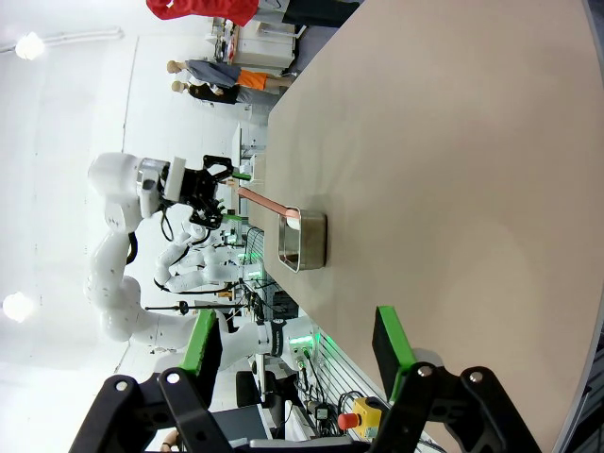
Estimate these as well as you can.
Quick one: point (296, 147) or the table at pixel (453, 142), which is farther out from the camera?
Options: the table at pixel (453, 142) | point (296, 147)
point (296, 147)

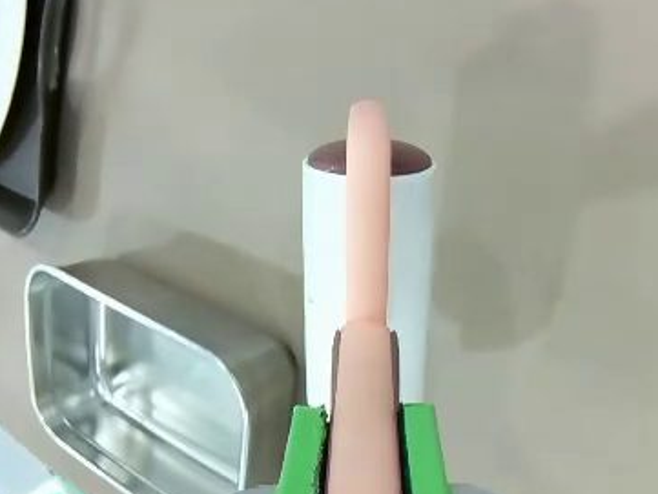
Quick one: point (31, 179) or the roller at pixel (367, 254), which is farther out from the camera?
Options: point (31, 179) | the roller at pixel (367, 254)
point (31, 179)

